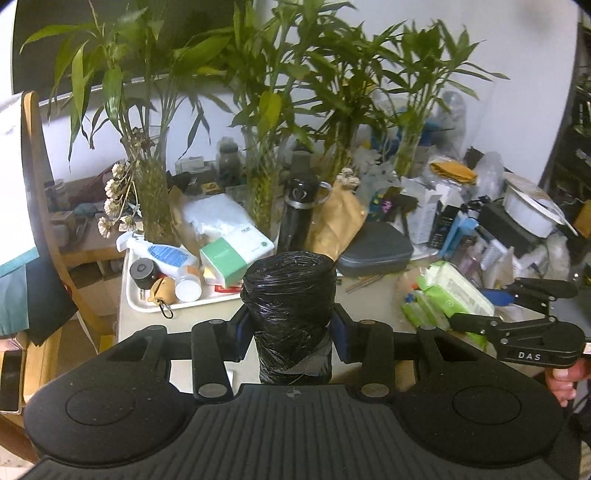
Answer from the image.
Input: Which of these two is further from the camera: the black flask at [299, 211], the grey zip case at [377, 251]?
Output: The grey zip case is further.
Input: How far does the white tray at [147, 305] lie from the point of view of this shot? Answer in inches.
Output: About 19.6 inches from the camera.
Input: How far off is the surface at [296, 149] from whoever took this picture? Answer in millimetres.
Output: 973 millimetres or so.
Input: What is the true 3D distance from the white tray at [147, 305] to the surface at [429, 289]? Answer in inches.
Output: Looks like 20.0 inches.
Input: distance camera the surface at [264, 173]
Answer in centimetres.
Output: Its depth is about 59.2 centimetres.
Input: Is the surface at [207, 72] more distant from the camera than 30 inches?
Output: Nope
